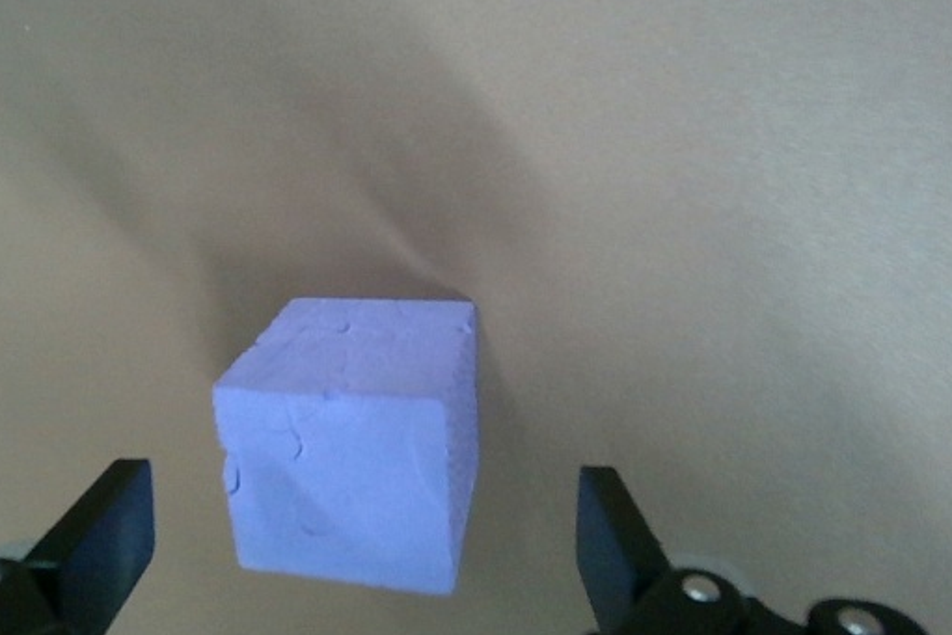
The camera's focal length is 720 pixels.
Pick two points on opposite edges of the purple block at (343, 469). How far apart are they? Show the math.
Real size ~ 7.9 cm
Edge pixels: (342, 580), (347, 300)
Size in pixels = sqrt((347 - 342)**2 + (580 - 300)**2) = 280 px
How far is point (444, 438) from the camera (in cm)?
17.5
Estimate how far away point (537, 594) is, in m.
0.25
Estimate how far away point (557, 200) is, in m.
0.21
